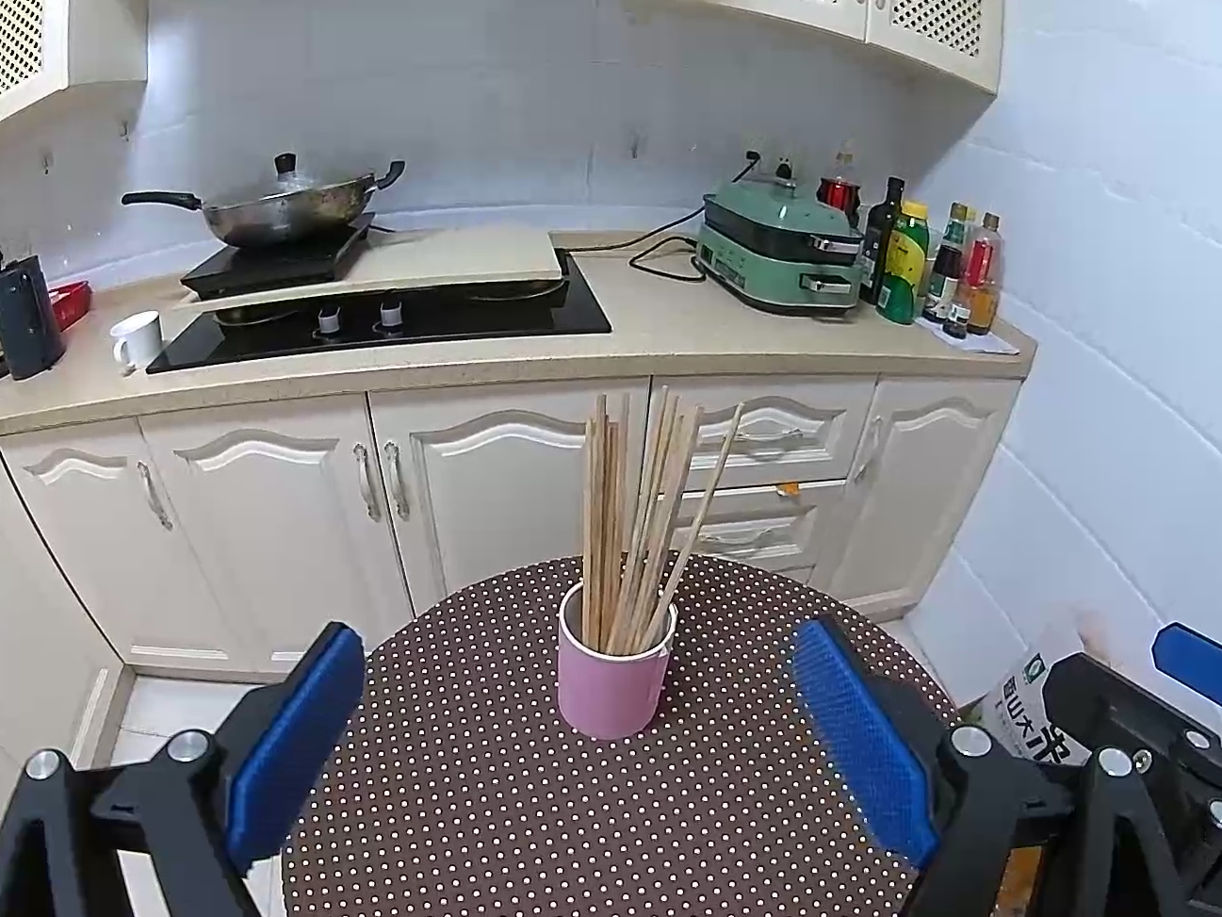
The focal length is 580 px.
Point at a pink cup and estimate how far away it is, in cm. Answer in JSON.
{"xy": [610, 697], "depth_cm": 37.9}
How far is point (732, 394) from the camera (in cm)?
84.7
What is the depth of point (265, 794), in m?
0.068
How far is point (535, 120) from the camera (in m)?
1.056
